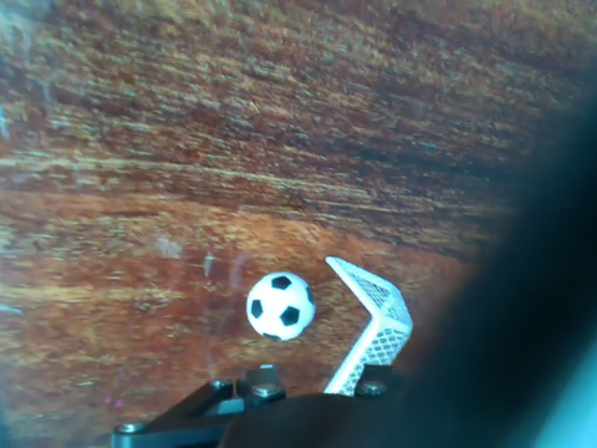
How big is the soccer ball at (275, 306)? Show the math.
Physical span ≈ 3.5 cm
Edges: (246, 306), (314, 306)
Apparent span = 314 − 246 = 68 px
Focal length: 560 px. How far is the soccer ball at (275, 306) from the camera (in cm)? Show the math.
Distance from the camera = focal length × physical span ÷ apparent span = 560 × 3.5 ÷ 68 = 28.8 cm
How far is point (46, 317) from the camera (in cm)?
26.6
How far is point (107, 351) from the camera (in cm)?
28.7
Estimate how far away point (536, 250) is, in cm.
39.5
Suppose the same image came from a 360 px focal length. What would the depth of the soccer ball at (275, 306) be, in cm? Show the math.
Distance from the camera = focal length × physical span ÷ apparent span = 360 × 3.5 ÷ 68 = 18.5 cm
